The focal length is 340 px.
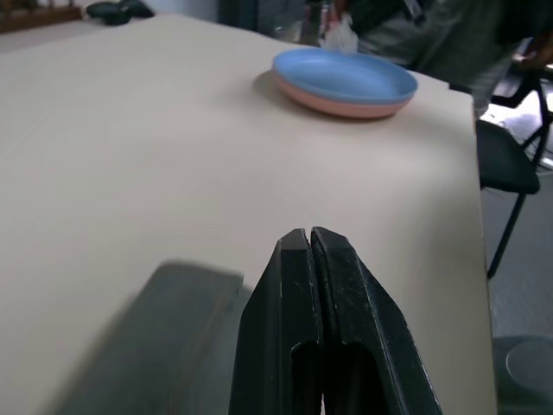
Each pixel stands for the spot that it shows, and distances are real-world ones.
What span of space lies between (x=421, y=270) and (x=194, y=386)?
162 millimetres

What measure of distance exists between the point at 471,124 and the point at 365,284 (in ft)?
1.46

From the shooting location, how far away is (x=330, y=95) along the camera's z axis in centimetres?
37.9

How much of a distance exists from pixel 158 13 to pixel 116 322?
2.349 ft

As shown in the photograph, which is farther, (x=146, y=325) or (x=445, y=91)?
(x=445, y=91)

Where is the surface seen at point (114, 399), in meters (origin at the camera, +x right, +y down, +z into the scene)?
(-0.068, 0.080, 0.141)

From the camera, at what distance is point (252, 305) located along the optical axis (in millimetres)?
69

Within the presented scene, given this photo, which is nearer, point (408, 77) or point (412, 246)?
point (412, 246)

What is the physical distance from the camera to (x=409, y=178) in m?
0.32

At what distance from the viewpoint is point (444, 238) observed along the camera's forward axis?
0.847ft

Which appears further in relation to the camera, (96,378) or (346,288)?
(96,378)

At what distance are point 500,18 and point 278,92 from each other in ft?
2.60

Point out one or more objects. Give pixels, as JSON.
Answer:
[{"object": "pink plate", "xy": [345, 107]}]

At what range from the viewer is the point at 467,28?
0.88 meters

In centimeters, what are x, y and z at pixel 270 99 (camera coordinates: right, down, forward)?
(-0.7, -13.0, 40.6)

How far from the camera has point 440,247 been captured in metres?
0.25

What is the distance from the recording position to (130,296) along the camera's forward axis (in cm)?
17.9

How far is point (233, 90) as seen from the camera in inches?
16.30
